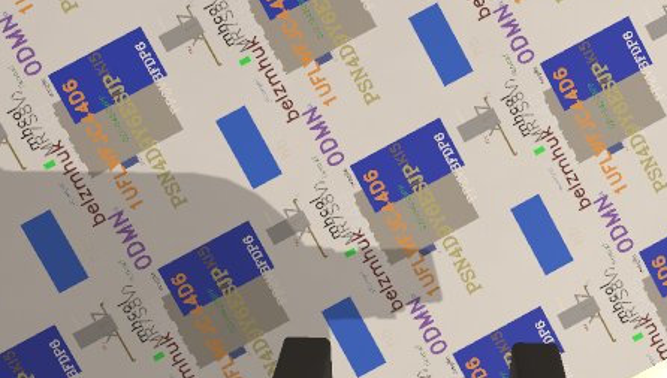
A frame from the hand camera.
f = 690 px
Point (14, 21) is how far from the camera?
0.204 meters
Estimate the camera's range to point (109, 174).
0.202 meters
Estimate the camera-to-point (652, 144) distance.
0.186 meters
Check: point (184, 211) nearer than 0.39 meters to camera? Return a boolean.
true
